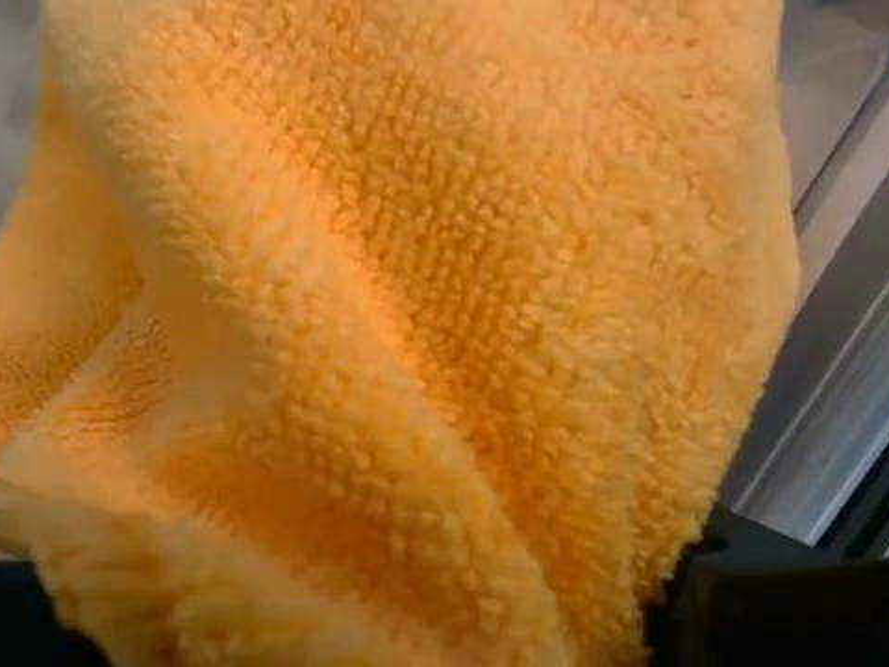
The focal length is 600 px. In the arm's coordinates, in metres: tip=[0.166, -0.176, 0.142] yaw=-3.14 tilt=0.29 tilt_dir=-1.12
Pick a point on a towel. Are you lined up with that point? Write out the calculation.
Towel: pixel (386, 317)
Going straight down, the gripper lands at: (417, 436)
Gap right in the image: about -0.003 m
Gap up in the image: about 0.025 m
Image right, in the arm's axes = (cos(yaw), sin(yaw)) = (cos(-3.14), sin(-3.14)) = (-1.000, -0.002)
Image up, in the arm's axes = (-sin(yaw), cos(yaw)) = (0.002, -1.000)
Move = gap right * image right + gap up * image up = -0.003 * (-1.000, -0.002) + 0.025 * (0.002, -1.000) = (0.003, -0.025) m
Goal = tip + move = (0.166, -0.176) + (0.003, -0.025) = (0.169, -0.201) m
Length of the move = sqrt(0.003^2 + (-0.025)^2) = 0.025 m
Lined up (within 0.02 m)? 0.025 >= 0.02, so no
